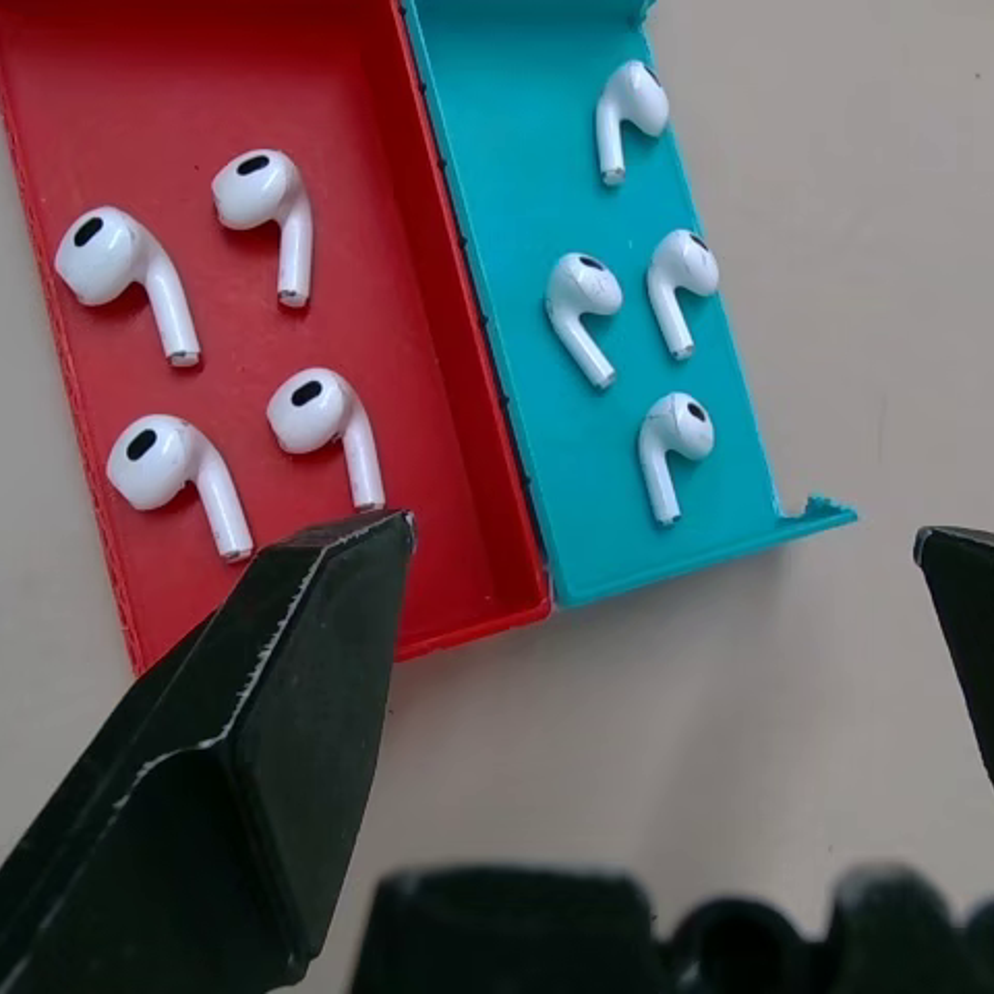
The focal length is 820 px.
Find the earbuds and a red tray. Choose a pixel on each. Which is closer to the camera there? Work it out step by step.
Earbuds: pixel (587, 286), depth: about 18.1 cm
Red tray: pixel (88, 85), depth: about 15.7 cm
Compare the depths: 15.7 < 18.1
Closer to the camera: red tray
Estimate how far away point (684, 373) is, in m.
0.197
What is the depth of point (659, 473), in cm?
18.4
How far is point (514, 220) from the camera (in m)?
0.188
